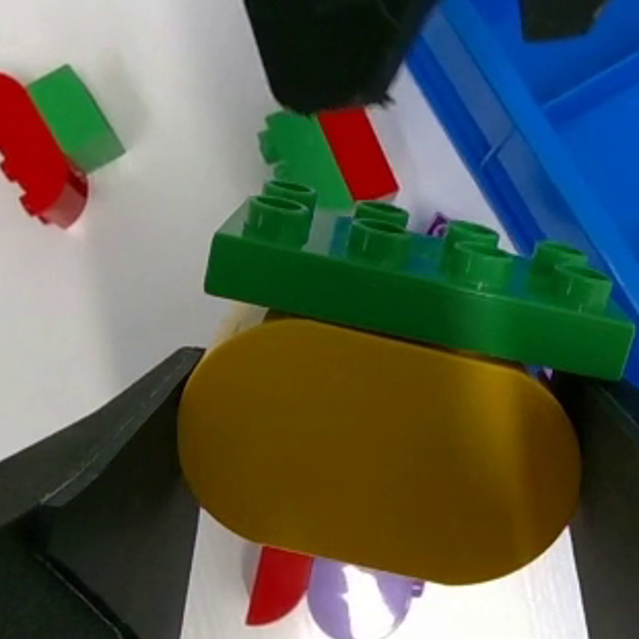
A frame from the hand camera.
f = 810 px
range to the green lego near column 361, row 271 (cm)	11.6
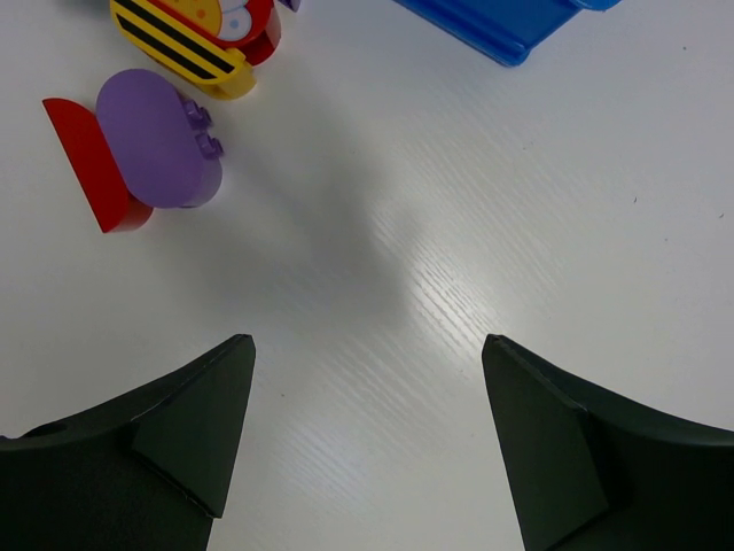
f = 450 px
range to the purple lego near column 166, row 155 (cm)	20.6
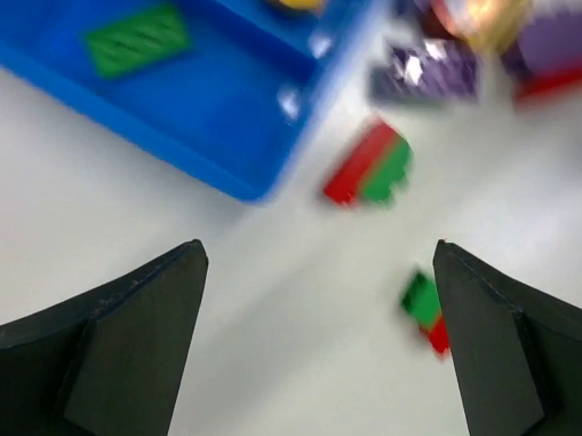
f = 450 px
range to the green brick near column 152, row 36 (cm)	29.7
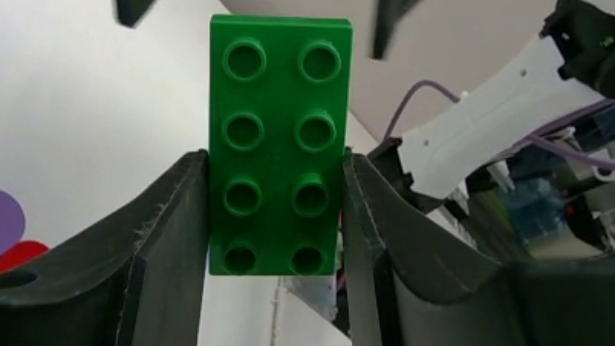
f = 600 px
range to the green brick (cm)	13.4
